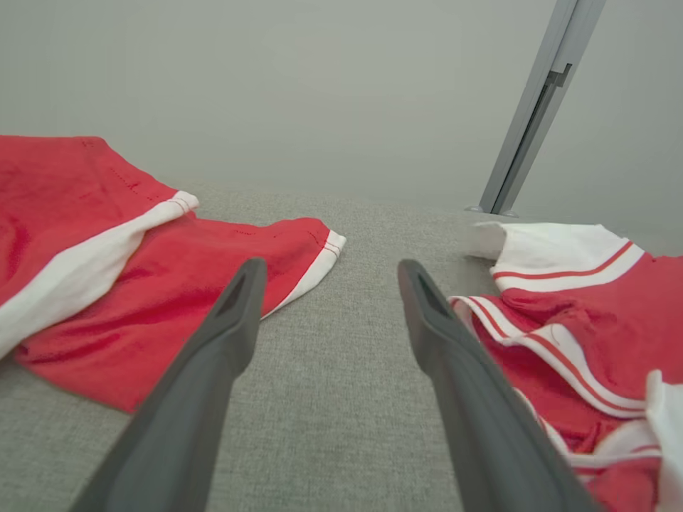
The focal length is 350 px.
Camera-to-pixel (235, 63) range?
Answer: Seen from the camera, pixel (235, 63) lies at a depth of 545 mm.
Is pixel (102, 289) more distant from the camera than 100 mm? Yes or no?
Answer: Yes.
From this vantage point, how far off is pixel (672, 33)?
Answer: The estimated depth of pixel (672, 33) from the camera is 482 mm.
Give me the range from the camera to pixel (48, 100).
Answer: The estimated depth of pixel (48, 100) from the camera is 588 mm.
